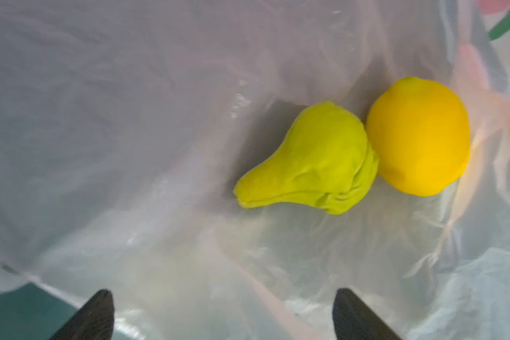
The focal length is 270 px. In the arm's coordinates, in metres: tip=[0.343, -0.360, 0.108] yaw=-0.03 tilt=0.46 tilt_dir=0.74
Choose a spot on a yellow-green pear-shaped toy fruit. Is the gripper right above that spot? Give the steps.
Yellow-green pear-shaped toy fruit: pixel (312, 164)
Spot straight below the gripper: (173, 216)
Offset right in the image ≈ 0.075 m
Offset up in the image ≈ 0.036 m
Image right, in the arm's axes = (cos(yaw), sin(yaw)) = (cos(-0.03), sin(-0.03)) = (1.000, -0.030)
Image up, in the arm's axes = (-sin(yaw), cos(yaw)) = (0.030, 1.000)
Move = offset right × image right + offset up × image up = 0.075 × (1.000, -0.030) + 0.036 × (0.030, 1.000) = (0.076, 0.034) m
Target = tip + move = (0.343, -0.360) + (0.076, 0.034) = (0.419, -0.326) m
Distance to move = √(0.076² + 0.034²) = 0.083 m
Lined up (within 0.02 m)? 0.083 ≥ 0.02, so no
